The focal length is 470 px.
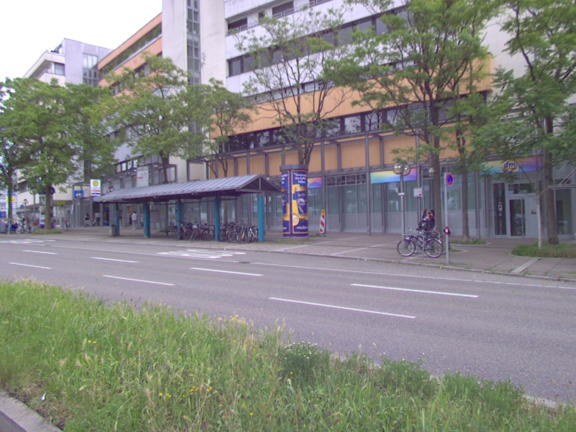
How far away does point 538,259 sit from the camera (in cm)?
1652

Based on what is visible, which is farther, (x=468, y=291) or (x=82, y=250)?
(x=82, y=250)

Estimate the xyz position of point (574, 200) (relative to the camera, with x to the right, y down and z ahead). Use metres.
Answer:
(15.52, -0.79, 24.97)

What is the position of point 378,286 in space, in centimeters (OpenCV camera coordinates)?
(219, 166, 1127)

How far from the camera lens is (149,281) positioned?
12.0 m

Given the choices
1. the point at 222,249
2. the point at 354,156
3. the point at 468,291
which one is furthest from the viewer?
the point at 354,156

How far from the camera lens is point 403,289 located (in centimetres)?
1077

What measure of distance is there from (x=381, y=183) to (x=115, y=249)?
1613 centimetres

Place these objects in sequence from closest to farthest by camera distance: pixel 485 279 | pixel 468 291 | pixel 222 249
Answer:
pixel 468 291, pixel 485 279, pixel 222 249

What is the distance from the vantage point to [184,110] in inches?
1388

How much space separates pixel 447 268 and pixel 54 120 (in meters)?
33.1

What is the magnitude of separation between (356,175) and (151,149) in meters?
14.3

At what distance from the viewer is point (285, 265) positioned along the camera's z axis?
17188 mm

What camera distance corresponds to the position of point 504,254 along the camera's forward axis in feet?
59.3

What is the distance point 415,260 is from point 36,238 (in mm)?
30207

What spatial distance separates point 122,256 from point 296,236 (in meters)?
9.03

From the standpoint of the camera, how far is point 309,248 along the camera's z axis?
22.6 m

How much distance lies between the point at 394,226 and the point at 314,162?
779 centimetres

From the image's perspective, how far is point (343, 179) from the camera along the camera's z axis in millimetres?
33861

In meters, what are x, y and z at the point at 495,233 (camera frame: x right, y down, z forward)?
(12.31, 1.00, 27.48)

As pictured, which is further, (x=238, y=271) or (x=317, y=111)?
(x=317, y=111)

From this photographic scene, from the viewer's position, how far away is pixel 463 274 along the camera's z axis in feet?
44.9

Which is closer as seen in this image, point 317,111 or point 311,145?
point 311,145
